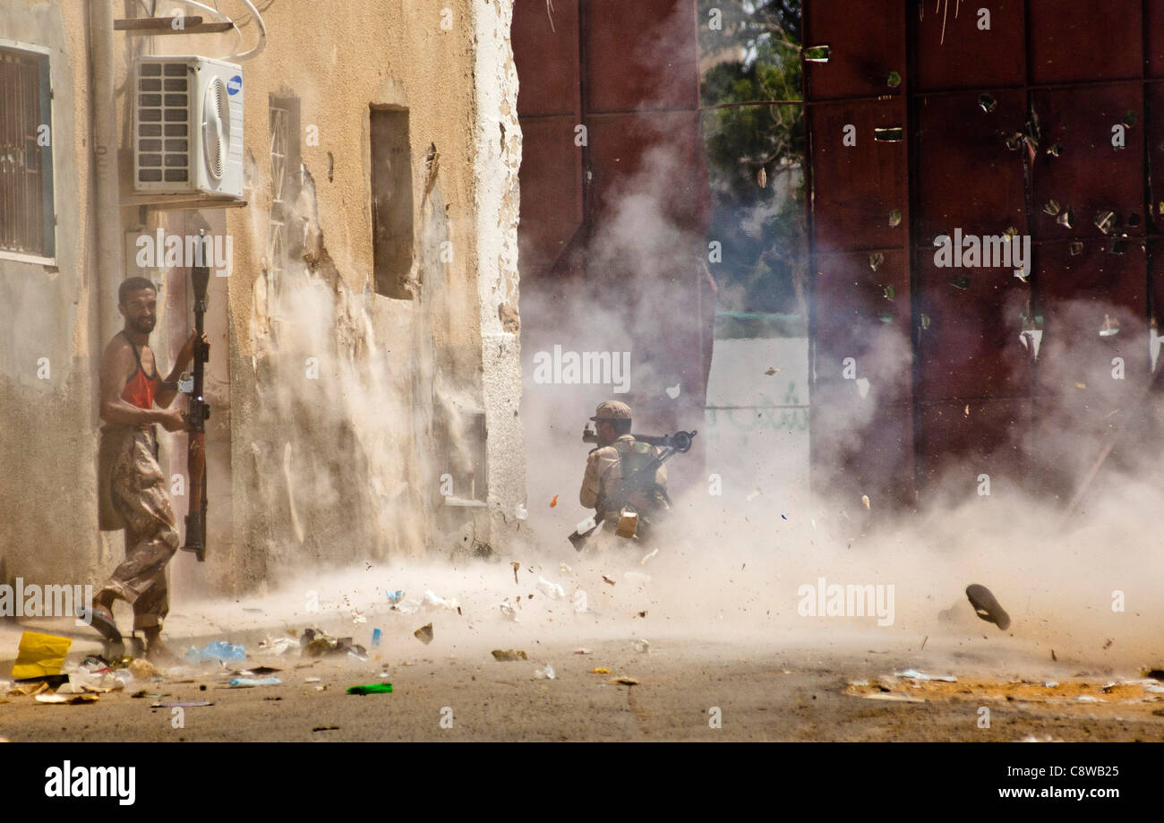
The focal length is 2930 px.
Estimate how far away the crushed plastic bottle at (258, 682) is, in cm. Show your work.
Endpoints: (228, 682), (281, 680)
Physical size ~ 22.8 cm
Size in the image = sqrt((281 - 228)**2 + (682 - 680)**2) = 53 px
Distance from the camera = focal length * physical size / size in the image = 2930 * 22.8 / 53 = 1260.5 cm
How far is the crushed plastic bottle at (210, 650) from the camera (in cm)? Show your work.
Endpoints: (184, 653), (246, 654)
Physical size ~ 28.9 cm
Size in the image = sqrt((246 - 184)**2 + (654 - 653)**2) = 62 px
Distance from the camera = focal length * physical size / size in the image = 2930 * 28.9 / 62 = 1365.8 cm
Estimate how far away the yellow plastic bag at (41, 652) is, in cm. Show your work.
Endpoints: (11, 676), (71, 639)
Physical size ~ 28.9 cm
Size in the image = sqrt((71 - 11)**2 + (676 - 639)**2) = 70 px
Distance from the camera = focal length * physical size / size in the image = 2930 * 28.9 / 70 = 1209.7 cm
